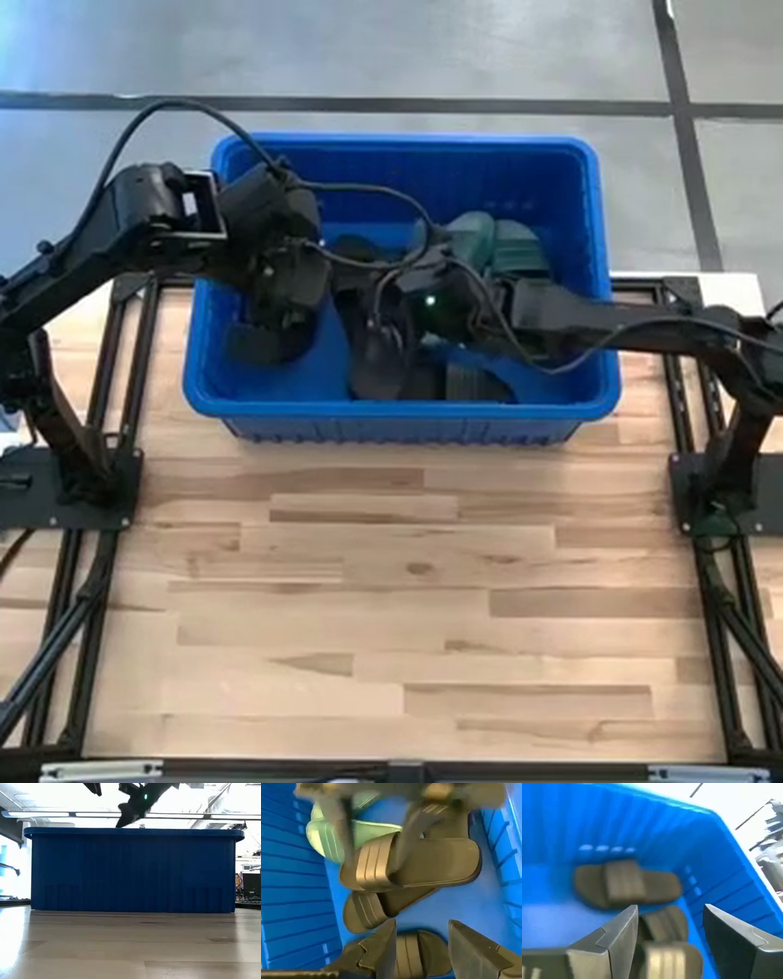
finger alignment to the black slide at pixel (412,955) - Left: 1mm, down: 198mm.
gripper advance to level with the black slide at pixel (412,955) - 243mm.
